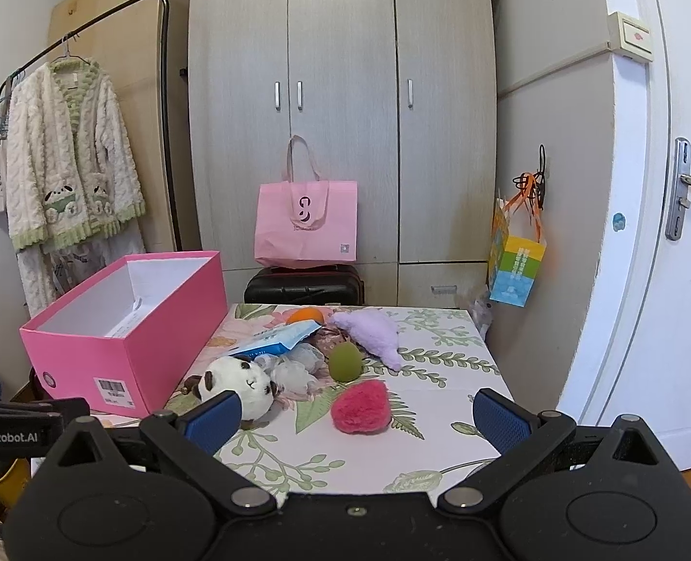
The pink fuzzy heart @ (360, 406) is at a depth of 13 inches.
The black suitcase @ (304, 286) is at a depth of 42 inches.
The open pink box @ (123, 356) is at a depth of 12 inches.
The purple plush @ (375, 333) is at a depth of 18 inches.
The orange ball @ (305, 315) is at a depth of 19 inches.
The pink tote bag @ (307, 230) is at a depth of 43 inches.
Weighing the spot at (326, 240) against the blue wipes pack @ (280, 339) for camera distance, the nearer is the blue wipes pack @ (280, 339).
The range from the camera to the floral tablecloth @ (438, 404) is 15 inches.
